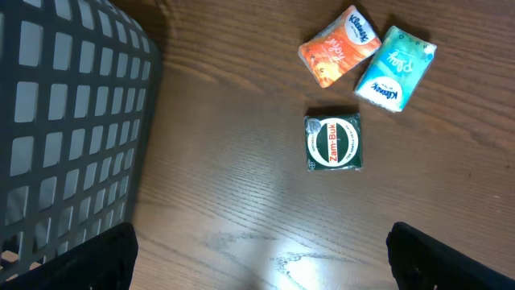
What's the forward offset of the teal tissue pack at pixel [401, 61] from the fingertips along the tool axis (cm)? Looks like 20.5 centimetres.
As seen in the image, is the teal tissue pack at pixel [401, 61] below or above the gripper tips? In the image, the teal tissue pack at pixel [401, 61] is above the gripper tips.
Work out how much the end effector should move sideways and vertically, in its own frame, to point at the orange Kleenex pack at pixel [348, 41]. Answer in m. You'd move 0.091 metres to the right and 0.050 metres up.
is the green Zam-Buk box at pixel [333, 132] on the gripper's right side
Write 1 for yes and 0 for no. 1
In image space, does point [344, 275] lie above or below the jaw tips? Point [344, 275] appears below the jaw tips in the 2D image.
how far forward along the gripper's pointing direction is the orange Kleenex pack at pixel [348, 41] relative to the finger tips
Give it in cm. Around 21.7 centimetres forward.
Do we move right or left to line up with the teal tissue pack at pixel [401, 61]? Pretty sure it's right.
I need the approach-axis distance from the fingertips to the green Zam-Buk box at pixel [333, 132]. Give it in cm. 19.9 centimetres.
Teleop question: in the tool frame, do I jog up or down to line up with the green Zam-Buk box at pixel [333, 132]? For pointing at the green Zam-Buk box at pixel [333, 132], the required vertical shift in the gripper's own frame is down.
